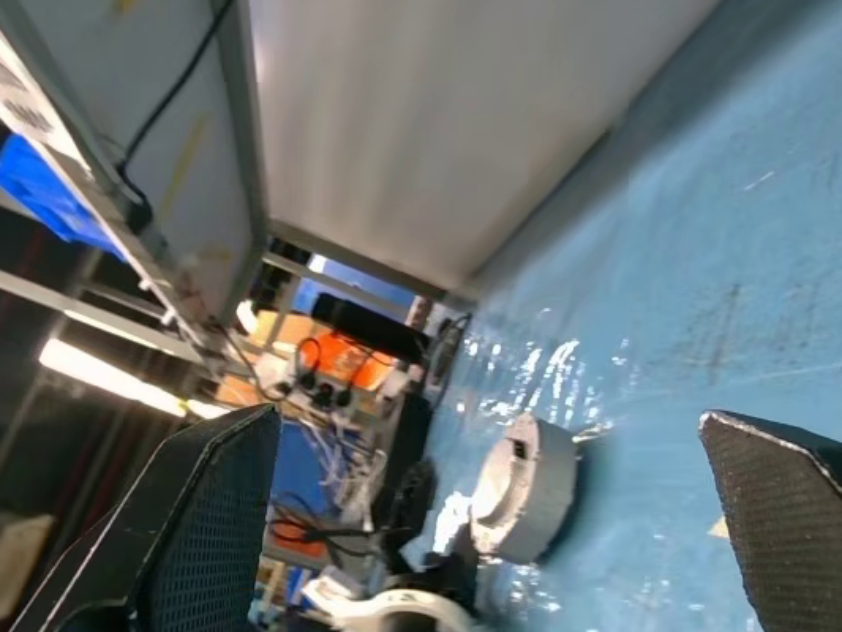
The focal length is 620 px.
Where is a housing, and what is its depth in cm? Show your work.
Pixel: (530, 489)
Edge pixels: (493, 560), (555, 425)
Apparent span = sqrt((555 - 493)^2 + (560 - 425)^2) = 149 px
True span: about 9.0 cm
Depth = focal length * true span / apparent span = 620 * 9.0 / 149 = 37.4 cm
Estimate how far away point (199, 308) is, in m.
0.902
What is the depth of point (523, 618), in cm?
37.0
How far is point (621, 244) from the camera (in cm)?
47.0
